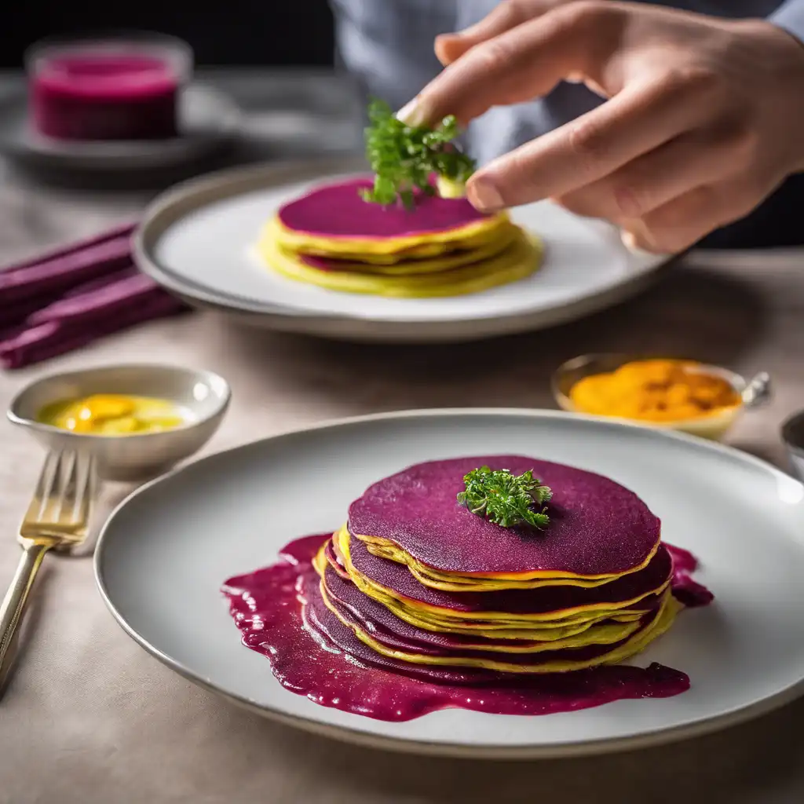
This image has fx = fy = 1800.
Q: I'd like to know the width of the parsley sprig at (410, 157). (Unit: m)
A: 0.052 m
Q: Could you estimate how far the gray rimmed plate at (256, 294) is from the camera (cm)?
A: 83.1 cm
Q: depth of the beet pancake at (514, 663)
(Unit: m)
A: 0.574 m
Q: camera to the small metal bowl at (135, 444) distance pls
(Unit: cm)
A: 69.6 cm
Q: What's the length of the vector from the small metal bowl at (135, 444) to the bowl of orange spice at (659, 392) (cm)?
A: 21.6 cm
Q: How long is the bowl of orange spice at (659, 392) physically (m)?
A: 0.089 m
